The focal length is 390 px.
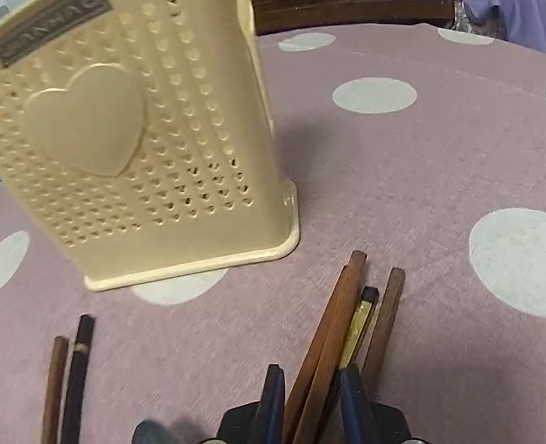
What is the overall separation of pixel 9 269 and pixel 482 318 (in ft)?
1.079

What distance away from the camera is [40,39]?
11.1cm

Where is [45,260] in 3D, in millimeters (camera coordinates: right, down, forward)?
(-171, 22, 255)

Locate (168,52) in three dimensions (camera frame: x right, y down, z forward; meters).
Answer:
(-0.037, -0.059, 0.122)

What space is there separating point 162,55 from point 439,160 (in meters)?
0.174

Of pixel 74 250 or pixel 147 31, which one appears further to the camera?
pixel 74 250

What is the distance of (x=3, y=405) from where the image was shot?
170mm

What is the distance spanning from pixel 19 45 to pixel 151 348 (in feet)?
0.486

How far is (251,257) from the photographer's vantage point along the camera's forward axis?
0.640ft

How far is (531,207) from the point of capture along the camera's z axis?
0.588ft

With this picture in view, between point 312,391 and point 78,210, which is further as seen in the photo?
point 78,210

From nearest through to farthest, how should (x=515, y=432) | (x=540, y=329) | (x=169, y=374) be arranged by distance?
(x=515, y=432)
(x=540, y=329)
(x=169, y=374)

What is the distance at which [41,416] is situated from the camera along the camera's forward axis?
0.160 metres

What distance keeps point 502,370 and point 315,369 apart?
76 millimetres

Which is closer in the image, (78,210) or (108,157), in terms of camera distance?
(108,157)

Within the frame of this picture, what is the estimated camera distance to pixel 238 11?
0.122 metres

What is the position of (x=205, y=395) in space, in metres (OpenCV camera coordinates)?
(-0.030, 0.072, 0.150)

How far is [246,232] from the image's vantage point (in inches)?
7.39

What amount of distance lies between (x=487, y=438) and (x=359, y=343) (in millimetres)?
65

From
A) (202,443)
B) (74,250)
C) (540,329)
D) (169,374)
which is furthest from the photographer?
(74,250)

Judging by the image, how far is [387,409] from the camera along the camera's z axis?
9.1 cm

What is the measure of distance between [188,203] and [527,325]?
159mm

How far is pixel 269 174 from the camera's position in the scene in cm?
16.9
